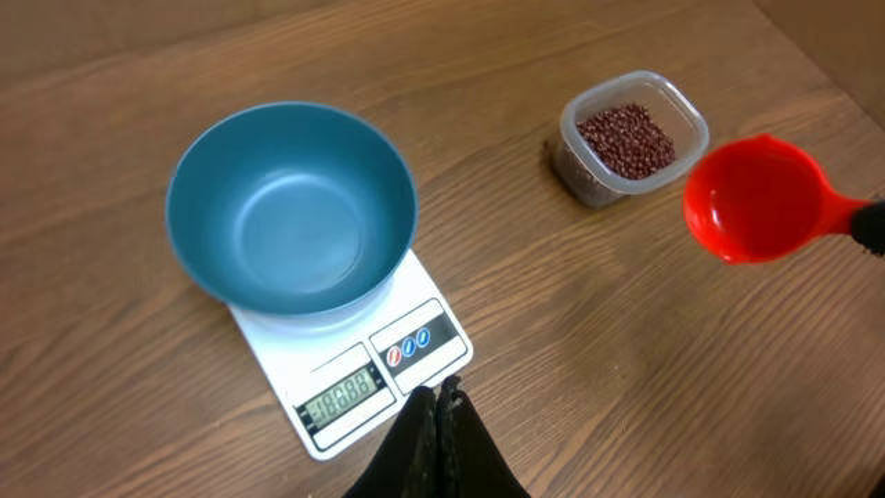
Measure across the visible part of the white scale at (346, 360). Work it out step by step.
Real size ≈ 15.0 cm
Edges: (273, 387), (440, 294)
Size in pixels = √((440 − 273)² + (387 − 294)²) = 191 px
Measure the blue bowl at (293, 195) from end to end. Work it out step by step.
Real size ≈ 16.5 cm
Edges: (166, 208), (416, 208)
Size in pixels = 416 − 166 = 250 px
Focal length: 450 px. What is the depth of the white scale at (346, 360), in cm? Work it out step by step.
Depth = focal length × real size ÷ size in pixels = 450 × 15.0 ÷ 191 = 35.3 cm
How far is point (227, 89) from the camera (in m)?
0.452
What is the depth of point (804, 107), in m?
0.646
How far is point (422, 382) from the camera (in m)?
0.364
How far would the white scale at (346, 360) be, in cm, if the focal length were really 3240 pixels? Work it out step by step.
Depth = focal length × real size ÷ size in pixels = 3240 × 15.0 ÷ 191 = 254.5 cm
